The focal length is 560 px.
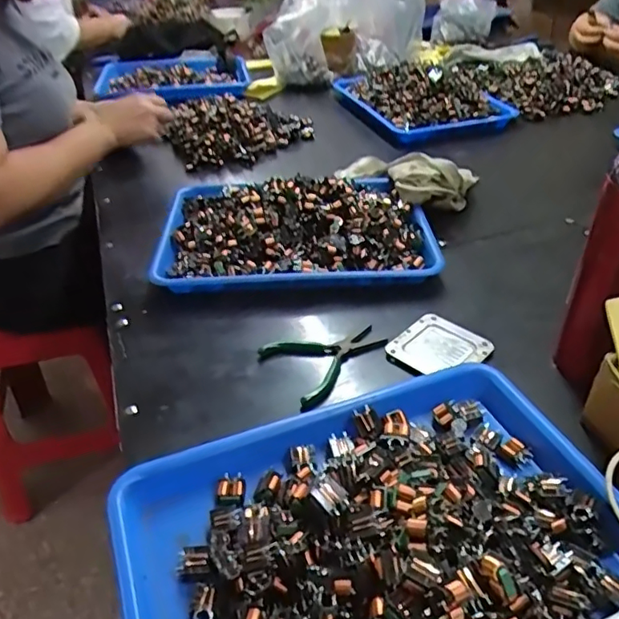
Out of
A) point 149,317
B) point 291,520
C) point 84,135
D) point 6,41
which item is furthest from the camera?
point 84,135

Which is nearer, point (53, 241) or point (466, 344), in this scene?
point (466, 344)

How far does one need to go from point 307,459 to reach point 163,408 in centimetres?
14.5

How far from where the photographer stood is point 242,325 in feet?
1.973

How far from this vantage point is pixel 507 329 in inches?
23.31

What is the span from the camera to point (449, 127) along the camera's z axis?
1001 mm

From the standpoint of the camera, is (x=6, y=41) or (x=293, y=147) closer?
(x=6, y=41)

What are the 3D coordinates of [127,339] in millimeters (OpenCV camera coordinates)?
(-189, 31, 585)

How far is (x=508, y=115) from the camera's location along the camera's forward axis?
41.42 inches

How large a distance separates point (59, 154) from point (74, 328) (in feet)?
1.079

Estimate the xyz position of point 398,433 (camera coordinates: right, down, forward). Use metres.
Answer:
(0.070, 0.098, 0.444)

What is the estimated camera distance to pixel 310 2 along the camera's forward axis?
54.28 inches

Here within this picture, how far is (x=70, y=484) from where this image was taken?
4.096ft

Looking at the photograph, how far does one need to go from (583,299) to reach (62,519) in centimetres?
120.9

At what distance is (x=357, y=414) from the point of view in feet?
1.499

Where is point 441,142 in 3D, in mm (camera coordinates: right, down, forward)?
(234, -296, 1001)

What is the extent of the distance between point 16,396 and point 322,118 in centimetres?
100.5

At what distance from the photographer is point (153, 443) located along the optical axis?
478 millimetres

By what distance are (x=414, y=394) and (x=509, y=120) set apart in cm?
76.3

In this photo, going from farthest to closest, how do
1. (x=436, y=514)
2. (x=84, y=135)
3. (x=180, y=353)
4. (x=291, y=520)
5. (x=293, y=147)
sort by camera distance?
(x=293, y=147) → (x=84, y=135) → (x=180, y=353) → (x=291, y=520) → (x=436, y=514)

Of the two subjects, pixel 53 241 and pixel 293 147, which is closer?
pixel 53 241

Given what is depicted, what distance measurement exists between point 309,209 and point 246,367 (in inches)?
9.06

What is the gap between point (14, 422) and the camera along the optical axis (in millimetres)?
1444
